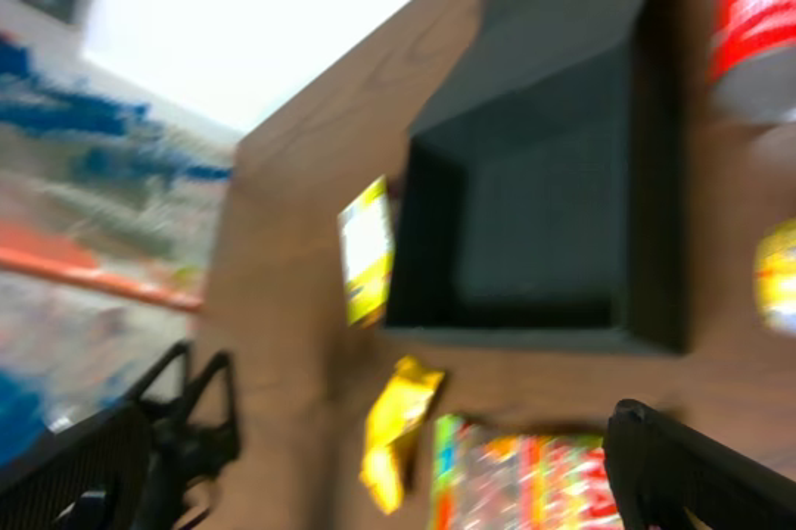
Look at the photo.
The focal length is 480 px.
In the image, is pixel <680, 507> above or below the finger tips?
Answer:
Below
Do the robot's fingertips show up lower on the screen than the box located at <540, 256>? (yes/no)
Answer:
Yes
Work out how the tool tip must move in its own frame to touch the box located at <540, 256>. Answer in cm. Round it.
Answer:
Right by 13cm, down by 8cm, forward by 27cm
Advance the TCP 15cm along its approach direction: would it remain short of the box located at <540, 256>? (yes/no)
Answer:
Yes
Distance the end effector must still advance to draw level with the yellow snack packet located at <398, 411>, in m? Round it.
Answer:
0.26m
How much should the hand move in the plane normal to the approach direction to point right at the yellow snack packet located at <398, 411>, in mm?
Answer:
Right by 24mm, down by 227mm
